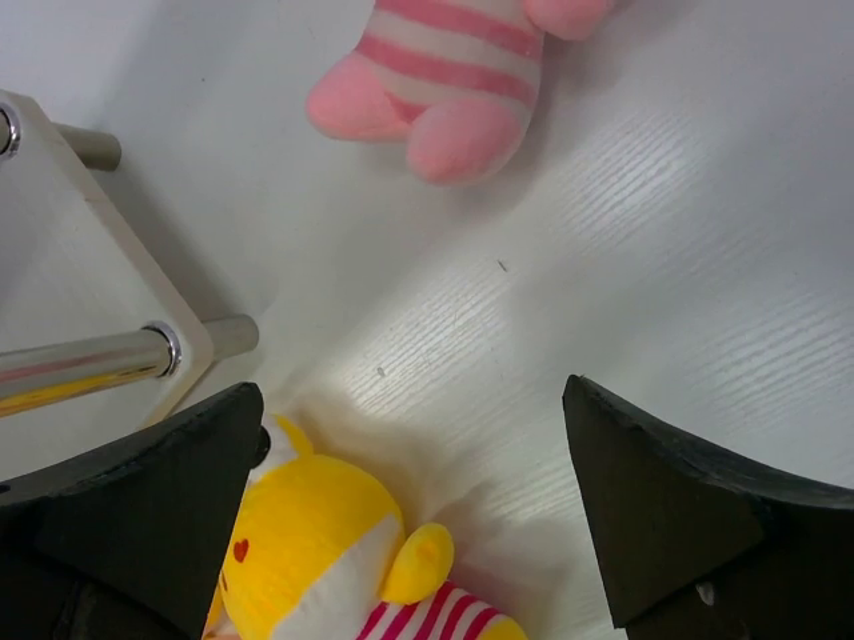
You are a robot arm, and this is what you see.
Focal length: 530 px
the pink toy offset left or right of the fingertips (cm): right: 1
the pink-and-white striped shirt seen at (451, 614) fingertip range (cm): 16
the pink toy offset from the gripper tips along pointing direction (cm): 12
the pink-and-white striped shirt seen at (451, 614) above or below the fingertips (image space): below
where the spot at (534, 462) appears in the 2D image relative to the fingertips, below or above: below
